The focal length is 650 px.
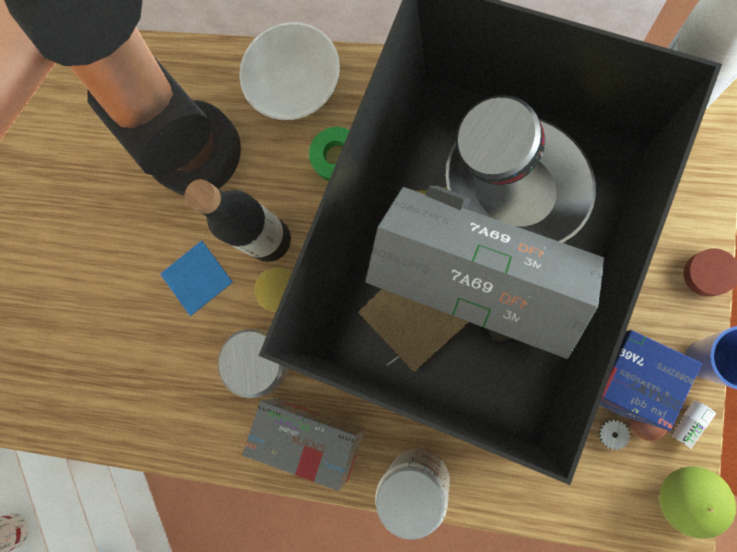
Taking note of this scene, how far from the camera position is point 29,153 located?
92.0 centimetres

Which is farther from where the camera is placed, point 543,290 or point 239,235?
point 239,235

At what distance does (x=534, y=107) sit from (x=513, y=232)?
0.283 meters

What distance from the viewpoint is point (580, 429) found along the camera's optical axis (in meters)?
0.576

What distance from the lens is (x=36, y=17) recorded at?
1.576 ft

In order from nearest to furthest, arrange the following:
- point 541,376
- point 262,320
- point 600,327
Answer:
point 600,327 < point 541,376 < point 262,320

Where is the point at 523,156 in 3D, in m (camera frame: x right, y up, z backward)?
(0.149, 0.115, -0.625)

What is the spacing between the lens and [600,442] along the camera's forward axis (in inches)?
30.04

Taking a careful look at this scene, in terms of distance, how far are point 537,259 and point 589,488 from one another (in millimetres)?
337

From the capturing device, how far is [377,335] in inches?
32.04

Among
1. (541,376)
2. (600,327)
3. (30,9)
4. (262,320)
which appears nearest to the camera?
(30,9)

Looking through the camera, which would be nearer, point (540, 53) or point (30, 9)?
point (30, 9)

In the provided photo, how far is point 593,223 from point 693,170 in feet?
0.444

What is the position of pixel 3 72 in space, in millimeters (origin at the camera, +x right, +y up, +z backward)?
(-293, 164, -521)

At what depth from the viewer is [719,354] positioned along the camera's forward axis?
2.474ft

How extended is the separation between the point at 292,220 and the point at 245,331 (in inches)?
6.26

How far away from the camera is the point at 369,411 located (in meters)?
0.805

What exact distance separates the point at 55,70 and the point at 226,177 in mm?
318

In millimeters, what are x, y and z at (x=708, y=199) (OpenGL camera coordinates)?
(411, 93, -783)

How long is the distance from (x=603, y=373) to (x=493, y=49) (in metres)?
0.369

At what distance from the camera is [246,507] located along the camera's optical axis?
1.739 m

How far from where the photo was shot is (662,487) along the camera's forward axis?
71.6 centimetres

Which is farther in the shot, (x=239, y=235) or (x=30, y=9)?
(x=239, y=235)
